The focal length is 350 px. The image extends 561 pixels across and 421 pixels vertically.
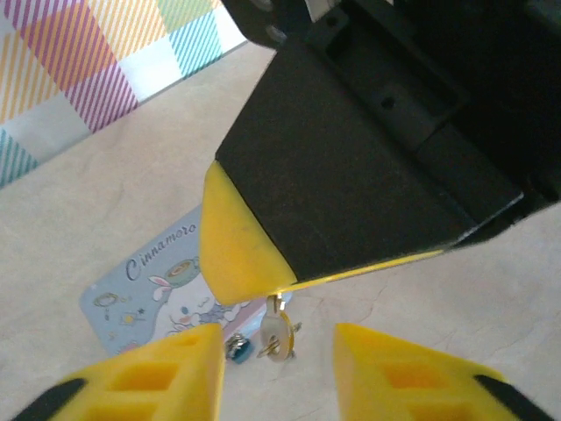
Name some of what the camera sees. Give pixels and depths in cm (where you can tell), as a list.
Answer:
- tiny dark teal-spotted padlock (236, 347): 32.8 cm
- beige table (131, 202): 46.6 cm
- pale blue cartoon-printed rectangular tin (149, 285): 32.6 cm
- small brass-coloured metal key (275, 331)

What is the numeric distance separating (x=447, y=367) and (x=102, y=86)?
1.862ft

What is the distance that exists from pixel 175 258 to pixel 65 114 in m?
0.317

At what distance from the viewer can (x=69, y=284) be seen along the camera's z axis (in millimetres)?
411

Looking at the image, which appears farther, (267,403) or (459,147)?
(267,403)

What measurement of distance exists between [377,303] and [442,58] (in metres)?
0.350

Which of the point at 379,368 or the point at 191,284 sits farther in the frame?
the point at 191,284

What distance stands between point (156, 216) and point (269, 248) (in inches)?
16.12

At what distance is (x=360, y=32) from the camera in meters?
0.079

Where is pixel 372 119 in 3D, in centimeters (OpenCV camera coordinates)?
(2.0, -1.9, 7.2)

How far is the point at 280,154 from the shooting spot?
7.5cm

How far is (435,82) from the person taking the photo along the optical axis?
2.77 inches

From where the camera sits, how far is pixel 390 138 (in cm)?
7.0

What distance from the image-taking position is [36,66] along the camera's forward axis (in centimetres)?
43.2

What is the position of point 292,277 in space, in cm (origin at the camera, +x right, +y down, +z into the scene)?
(0.4, 1.4, 7.2)

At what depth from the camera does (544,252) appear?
0.401m

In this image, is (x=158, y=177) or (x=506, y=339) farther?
(x=158, y=177)

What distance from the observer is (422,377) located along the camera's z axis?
0.072m
